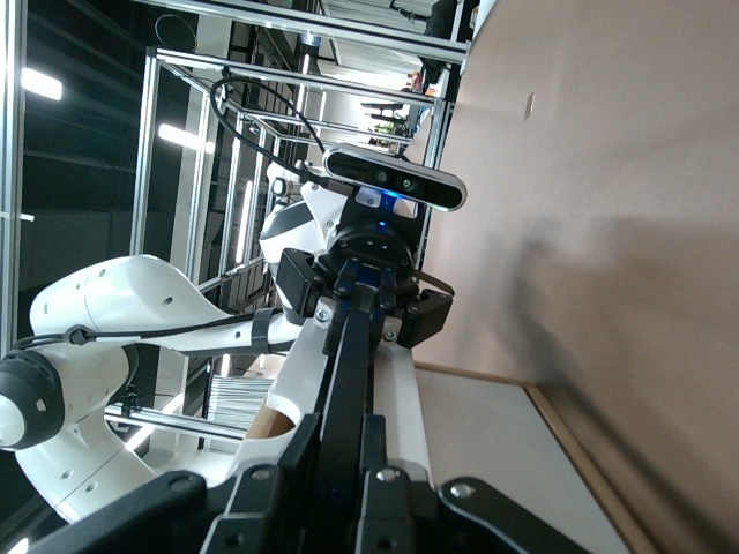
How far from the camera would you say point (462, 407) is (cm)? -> 32.8
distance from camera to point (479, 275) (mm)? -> 625
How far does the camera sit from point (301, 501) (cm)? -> 12.5
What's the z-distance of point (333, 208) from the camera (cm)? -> 33.8
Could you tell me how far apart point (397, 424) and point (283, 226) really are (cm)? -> 28.1
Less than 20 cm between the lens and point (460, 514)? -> Yes.
